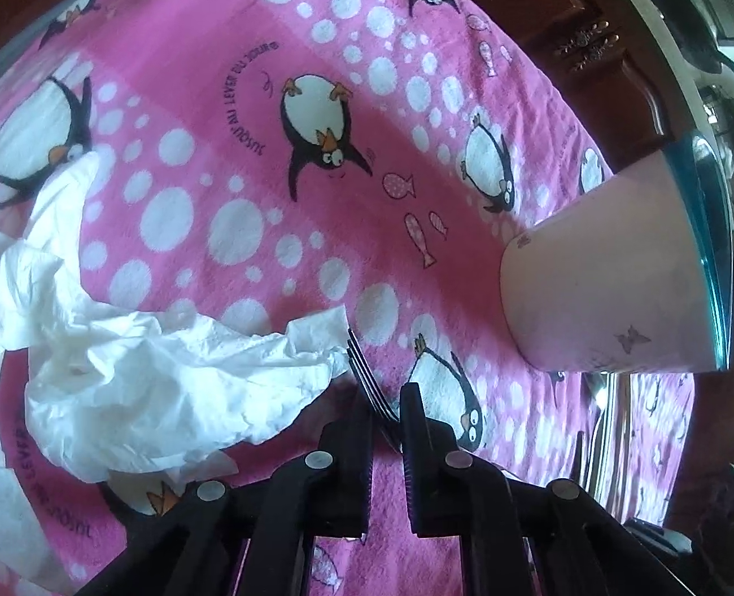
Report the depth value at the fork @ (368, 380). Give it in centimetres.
11.8 centimetres
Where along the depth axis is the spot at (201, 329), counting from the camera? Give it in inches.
2.9 inches
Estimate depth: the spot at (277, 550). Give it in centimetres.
5.1 centimetres
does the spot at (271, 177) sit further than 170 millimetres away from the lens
no
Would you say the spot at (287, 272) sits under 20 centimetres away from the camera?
yes
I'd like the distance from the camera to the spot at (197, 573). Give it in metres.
0.043 metres
